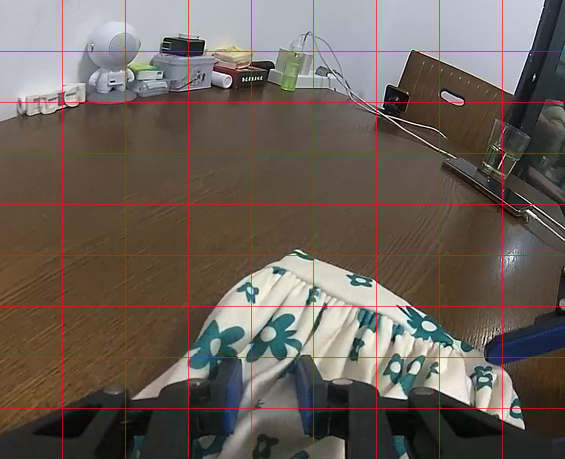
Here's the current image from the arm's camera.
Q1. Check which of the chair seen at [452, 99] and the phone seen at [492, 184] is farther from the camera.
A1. The chair, I'd say.

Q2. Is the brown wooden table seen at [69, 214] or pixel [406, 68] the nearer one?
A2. The brown wooden table seen at [69, 214] is in front.

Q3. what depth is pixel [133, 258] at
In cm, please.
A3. Somewhere near 23.0cm.

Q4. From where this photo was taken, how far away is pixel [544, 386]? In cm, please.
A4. It's roughly 21.1cm from the lens.

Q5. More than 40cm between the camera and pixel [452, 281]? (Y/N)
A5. N

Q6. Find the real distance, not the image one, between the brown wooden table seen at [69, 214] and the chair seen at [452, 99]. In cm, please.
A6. 116.5cm

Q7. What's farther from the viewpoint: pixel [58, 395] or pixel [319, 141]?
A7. Pixel [319, 141] is more distant.

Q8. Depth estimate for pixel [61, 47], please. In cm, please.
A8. I'd estimate 44.2cm.

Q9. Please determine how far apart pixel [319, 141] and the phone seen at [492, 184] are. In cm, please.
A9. Looks like 30.0cm.

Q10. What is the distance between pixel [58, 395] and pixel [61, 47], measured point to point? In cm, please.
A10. It's about 52.1cm.

